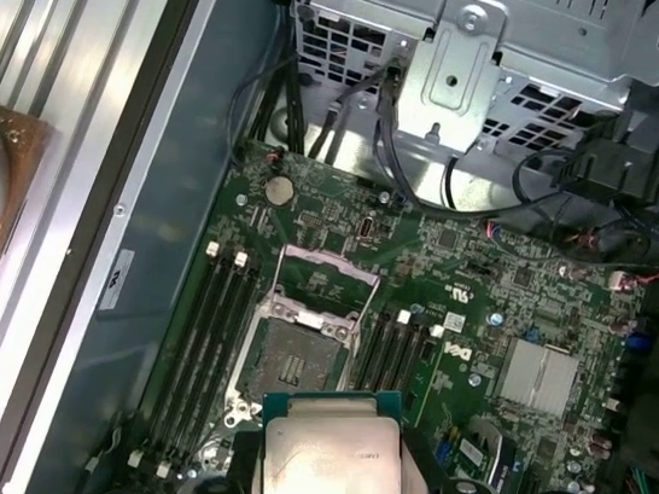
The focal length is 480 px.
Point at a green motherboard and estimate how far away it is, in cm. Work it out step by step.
Position in the image: (497, 346)
Endpoints: (183, 290), (599, 439)
Apparent size = √((599 − 183)² + (439 − 290)²) = 442 px
True size ≈ 30.1 cm
Depth = focal length × true size ÷ apparent size = 480 × 30.1 ÷ 442 = 32.7 cm
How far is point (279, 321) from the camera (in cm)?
33.0
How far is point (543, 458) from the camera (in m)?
0.322
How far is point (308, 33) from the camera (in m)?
0.300
